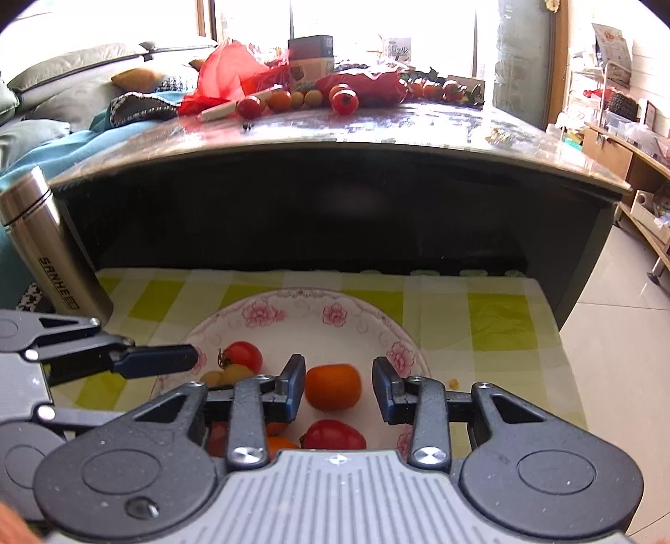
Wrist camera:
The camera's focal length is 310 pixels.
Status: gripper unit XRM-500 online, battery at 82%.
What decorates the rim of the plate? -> Pink flowers
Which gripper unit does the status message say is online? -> The gripper unit online is XRM-500.
Which is further off, the spot at pixel [575, 151] or the spot at pixel [250, 47]? -> spot at pixel [250, 47]
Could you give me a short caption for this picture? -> A robot gripper hovers over a plate of small tomatoes on a checkered cloth.
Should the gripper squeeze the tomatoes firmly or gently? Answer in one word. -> Gently
